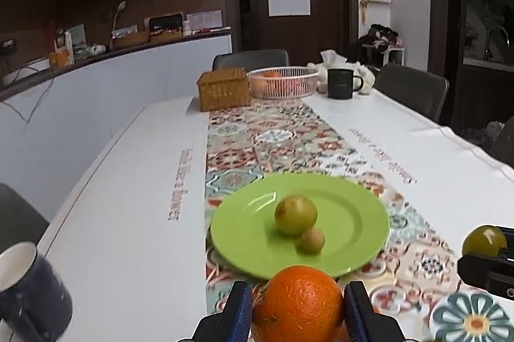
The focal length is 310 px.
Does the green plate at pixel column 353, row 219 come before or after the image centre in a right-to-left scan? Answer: Before.
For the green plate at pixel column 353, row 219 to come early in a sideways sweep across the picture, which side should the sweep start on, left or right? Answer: Right.
